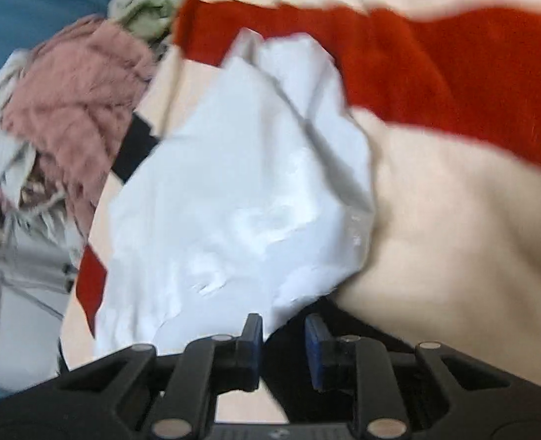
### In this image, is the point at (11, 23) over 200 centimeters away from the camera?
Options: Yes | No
No

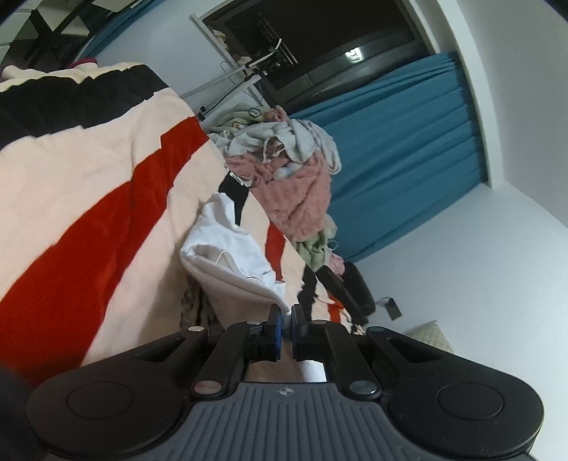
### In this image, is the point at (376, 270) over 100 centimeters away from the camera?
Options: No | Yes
Yes

